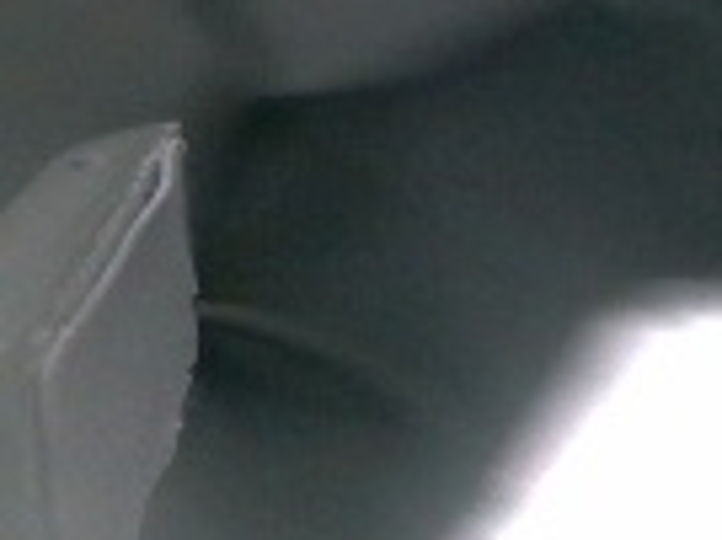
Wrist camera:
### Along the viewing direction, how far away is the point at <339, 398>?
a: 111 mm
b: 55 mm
a: 111 mm

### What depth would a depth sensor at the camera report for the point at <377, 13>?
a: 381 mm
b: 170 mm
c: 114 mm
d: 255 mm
c: 114 mm

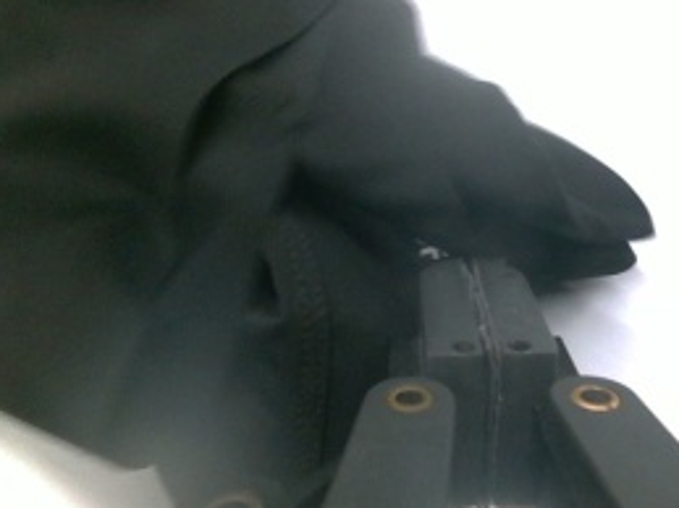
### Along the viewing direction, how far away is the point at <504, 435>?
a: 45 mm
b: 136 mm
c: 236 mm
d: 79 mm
d: 79 mm

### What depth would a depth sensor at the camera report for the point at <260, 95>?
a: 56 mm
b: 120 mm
b: 120 mm

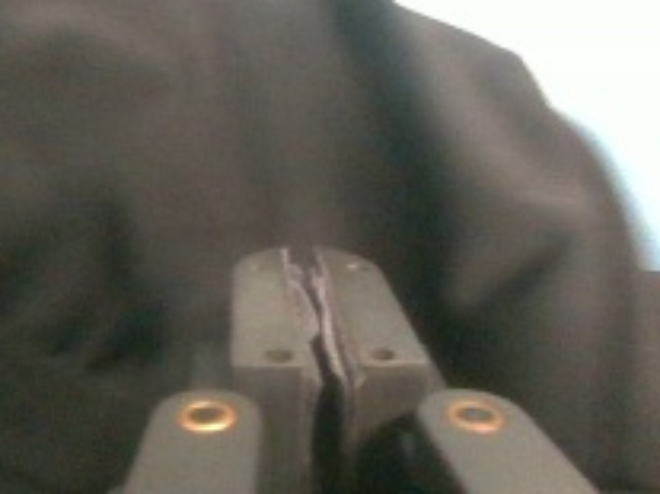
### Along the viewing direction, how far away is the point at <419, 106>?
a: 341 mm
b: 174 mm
b: 174 mm

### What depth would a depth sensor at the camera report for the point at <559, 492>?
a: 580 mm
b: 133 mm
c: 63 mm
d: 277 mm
c: 63 mm

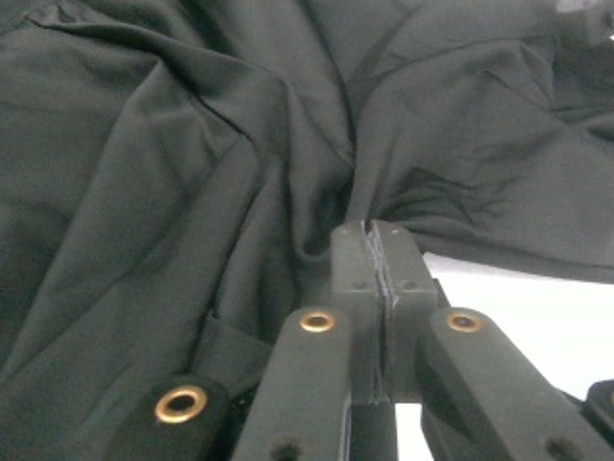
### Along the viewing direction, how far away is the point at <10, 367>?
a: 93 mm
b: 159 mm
a: 93 mm

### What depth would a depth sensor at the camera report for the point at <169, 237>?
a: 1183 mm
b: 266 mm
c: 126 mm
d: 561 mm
c: 126 mm

